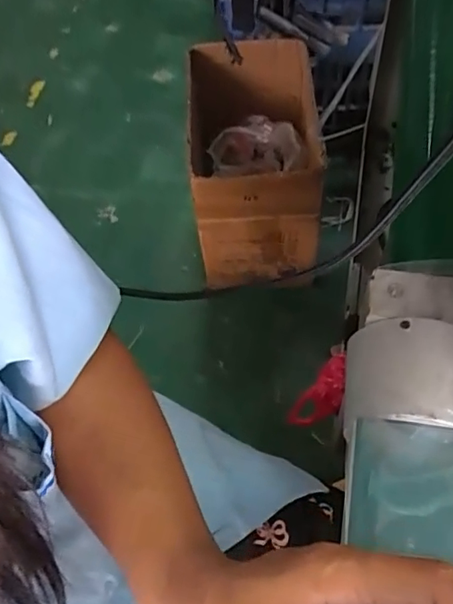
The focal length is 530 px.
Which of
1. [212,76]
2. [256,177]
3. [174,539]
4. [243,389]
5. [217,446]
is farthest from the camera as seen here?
[212,76]

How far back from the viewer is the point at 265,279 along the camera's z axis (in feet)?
3.977

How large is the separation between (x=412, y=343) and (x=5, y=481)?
0.242 metres

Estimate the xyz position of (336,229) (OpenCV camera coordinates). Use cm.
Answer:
(28.8, -18.9, 137.5)

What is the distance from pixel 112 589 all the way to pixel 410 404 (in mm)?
232

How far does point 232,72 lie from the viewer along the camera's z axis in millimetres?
1255

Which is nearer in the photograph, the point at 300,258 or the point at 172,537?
the point at 172,537

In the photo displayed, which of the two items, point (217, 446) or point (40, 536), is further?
point (217, 446)

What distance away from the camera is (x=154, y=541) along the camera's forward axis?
0.227 metres

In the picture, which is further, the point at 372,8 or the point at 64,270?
the point at 372,8

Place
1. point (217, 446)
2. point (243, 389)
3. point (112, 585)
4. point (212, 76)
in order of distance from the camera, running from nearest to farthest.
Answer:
point (112, 585) < point (217, 446) < point (243, 389) < point (212, 76)

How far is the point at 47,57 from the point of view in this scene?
1.889 meters

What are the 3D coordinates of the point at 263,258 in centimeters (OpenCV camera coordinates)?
(8.3, -9.6, 117.2)

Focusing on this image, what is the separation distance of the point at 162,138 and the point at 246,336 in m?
0.670

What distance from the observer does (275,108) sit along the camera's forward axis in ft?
4.243

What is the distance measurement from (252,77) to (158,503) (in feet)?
3.964

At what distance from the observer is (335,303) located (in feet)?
3.728

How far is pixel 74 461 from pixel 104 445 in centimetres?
1.6

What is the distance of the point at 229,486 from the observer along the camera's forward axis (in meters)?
0.455

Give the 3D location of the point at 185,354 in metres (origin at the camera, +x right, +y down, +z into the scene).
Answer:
(-0.090, 0.118, 1.177)

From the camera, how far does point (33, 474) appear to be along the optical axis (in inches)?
9.01

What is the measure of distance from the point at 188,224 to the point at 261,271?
0.911ft

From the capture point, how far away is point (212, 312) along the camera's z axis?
1.210m
